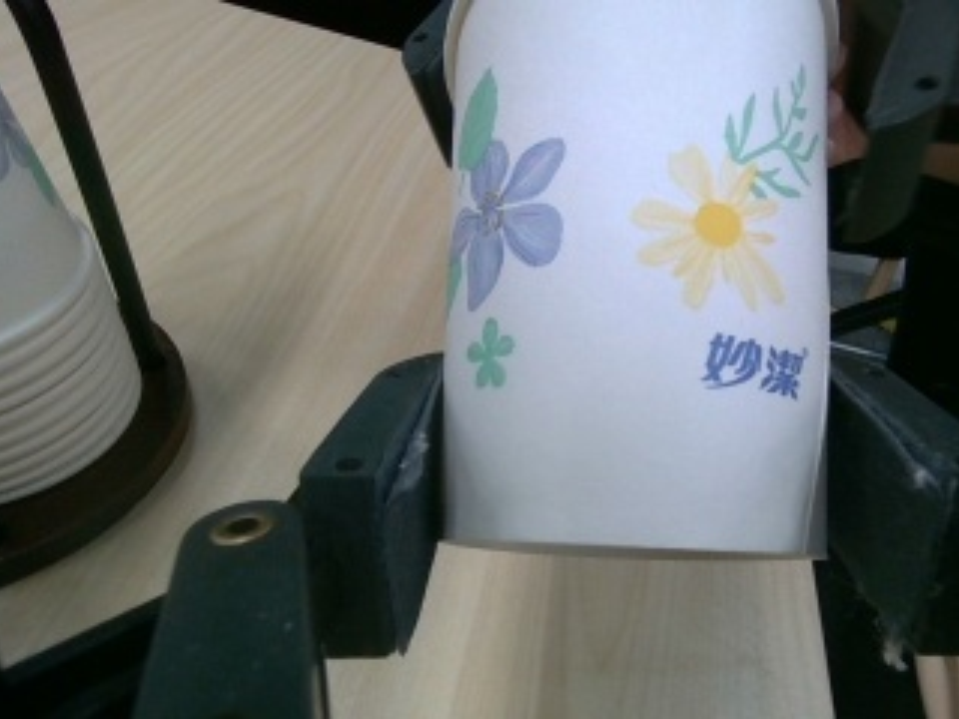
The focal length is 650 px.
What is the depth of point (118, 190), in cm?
28.0
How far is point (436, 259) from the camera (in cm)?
29.6
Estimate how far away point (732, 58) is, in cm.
7.6
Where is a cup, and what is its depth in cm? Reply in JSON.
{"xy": [633, 366], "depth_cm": 7.3}
